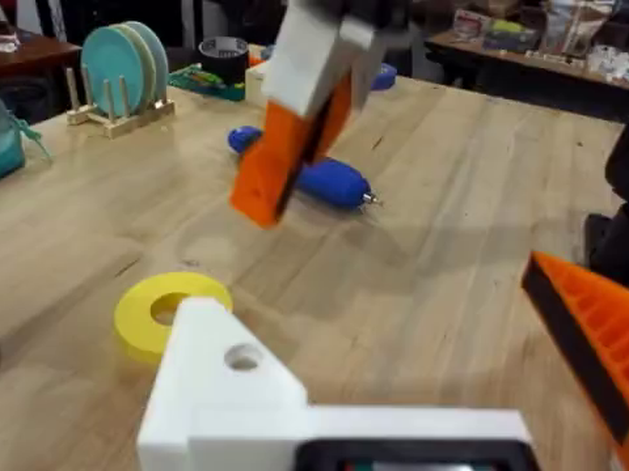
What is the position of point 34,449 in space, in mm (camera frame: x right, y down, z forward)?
(-170, 130, 285)

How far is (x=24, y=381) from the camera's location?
32.3cm

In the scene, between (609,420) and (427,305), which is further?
(427,305)

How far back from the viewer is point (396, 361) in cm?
36.1

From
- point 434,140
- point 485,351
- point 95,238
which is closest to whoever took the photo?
point 485,351

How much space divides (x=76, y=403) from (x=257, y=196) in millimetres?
185

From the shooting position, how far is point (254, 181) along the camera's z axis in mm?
342

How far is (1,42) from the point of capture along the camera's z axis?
129.3 centimetres

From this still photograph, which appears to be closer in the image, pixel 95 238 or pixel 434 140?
pixel 95 238

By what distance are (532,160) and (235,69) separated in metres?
0.49

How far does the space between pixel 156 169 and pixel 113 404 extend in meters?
0.33

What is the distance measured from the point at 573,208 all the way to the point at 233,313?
426 millimetres

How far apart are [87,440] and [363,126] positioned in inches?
22.24

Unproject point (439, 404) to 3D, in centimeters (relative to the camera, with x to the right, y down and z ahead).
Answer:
(8.7, 11.8, 33.2)

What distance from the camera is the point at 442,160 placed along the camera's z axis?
25.72 inches

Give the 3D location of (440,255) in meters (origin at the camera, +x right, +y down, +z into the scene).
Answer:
(0.125, 0.020, 0.475)

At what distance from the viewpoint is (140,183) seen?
1.801 ft

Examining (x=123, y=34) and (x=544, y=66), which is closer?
(x=123, y=34)

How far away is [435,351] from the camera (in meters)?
0.37

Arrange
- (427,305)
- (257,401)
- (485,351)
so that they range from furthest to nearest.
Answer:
(427,305) > (485,351) > (257,401)

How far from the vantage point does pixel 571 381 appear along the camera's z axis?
360mm

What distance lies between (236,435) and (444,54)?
70.49 inches

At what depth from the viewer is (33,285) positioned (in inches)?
15.68
